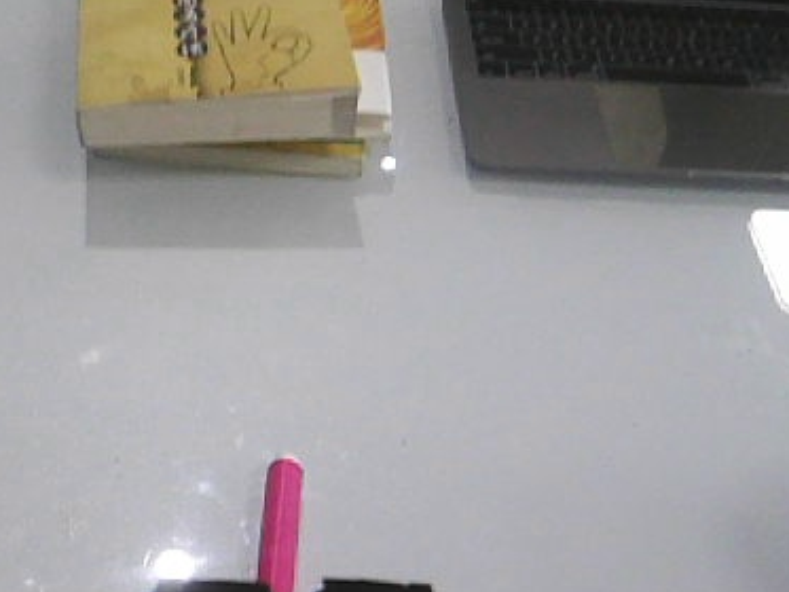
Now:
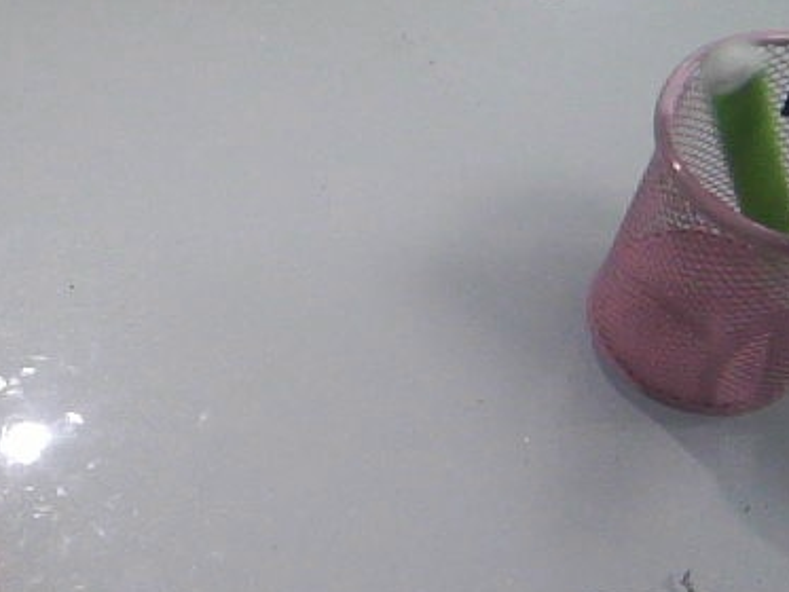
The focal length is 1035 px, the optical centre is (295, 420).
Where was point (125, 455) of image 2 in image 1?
hidden
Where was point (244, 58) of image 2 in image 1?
[583, 304]
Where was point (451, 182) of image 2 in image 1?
[747, 453]
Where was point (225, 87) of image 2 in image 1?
[562, 322]
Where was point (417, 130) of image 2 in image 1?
[724, 401]
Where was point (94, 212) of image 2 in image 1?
[435, 390]
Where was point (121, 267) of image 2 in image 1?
[449, 439]
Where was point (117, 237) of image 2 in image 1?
[450, 415]
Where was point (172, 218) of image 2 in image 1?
[498, 413]
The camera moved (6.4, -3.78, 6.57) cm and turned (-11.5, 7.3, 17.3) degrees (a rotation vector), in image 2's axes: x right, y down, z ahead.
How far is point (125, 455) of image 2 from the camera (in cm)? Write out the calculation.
In image 1: hidden, so can't triangulate
Depth by eye: about 36.6 cm
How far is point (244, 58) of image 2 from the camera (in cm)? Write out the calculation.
In image 1: (583, 304)
Lens distortion: small
Without the rotation = (583, 304) rotated by (11.5, -7.3, -17.3) degrees = (378, 30)
Disparity in x = 378 - 244 = 134 px
Pixels from centre = 378 - 295 = 83 px
Depth = (focal length * move right - pixels from centre * move ahead) / disparity = (1035 * 6.4 - 83 * 6.57) / 134 = (6624 - 545.31) / 134 = 6078.69 / 134 = 45.4 cm
